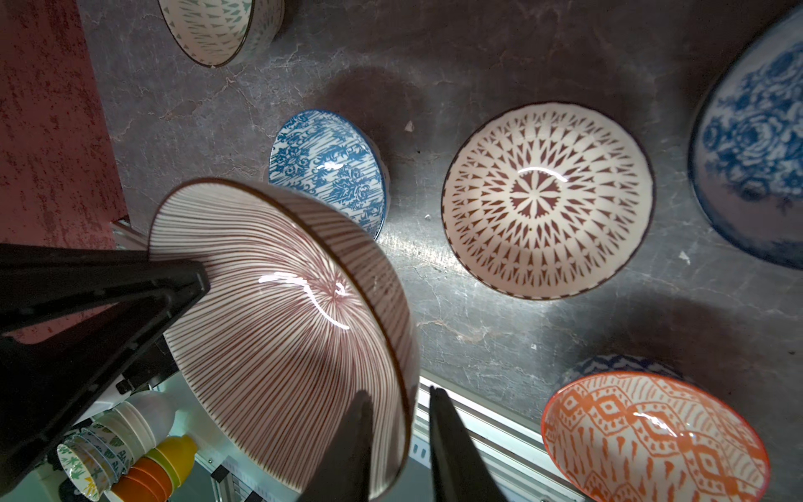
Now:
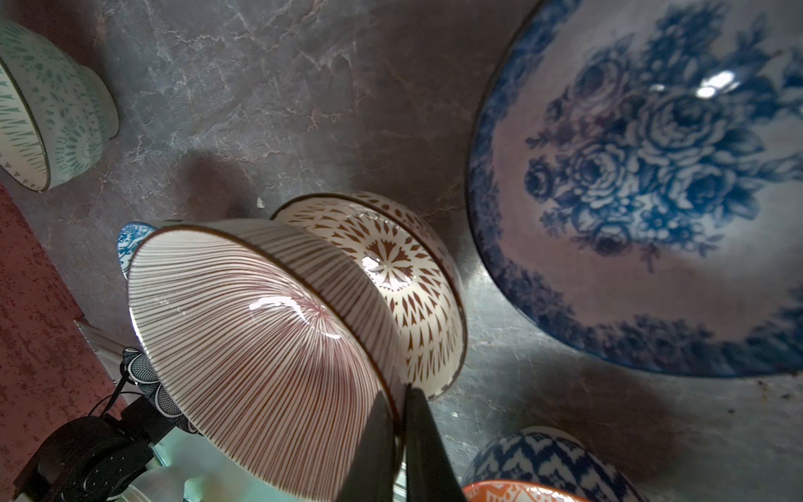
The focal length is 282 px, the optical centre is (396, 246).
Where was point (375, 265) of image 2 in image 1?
[521, 193]
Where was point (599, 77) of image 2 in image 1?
[788, 62]
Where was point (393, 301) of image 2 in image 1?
[527, 227]
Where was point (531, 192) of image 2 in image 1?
[703, 142]
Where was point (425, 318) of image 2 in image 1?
[562, 241]
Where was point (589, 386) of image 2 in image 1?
[675, 325]
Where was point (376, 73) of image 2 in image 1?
[580, 30]
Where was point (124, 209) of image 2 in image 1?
[242, 112]
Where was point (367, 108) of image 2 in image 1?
[559, 59]
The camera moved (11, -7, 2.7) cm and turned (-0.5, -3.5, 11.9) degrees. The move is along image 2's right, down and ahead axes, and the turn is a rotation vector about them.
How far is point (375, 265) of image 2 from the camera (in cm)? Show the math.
Same point in image 1: (521, 193)
Lens distortion: small
Corrected for the turn = (521, 193) rotated by (0.5, 3.5, -11.9) degrees = (528, 162)
Parallax in x = 528 - 375 = 153 px
Pixels from centre = 528 - 396 = 132 px
Depth = (focal length * move right - pixels from centre * move ahead) / parallax = (282 * 11 - 132 * 2.7) / 153 = (3102 - 356.4) / 153 = 2745.6 / 153 = 17.9 cm
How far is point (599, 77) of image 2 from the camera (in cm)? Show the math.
Same point in image 1: (788, 62)
Lens distortion: small, but non-square pixels can throw off triangulation
Depth ~ 10.2 cm
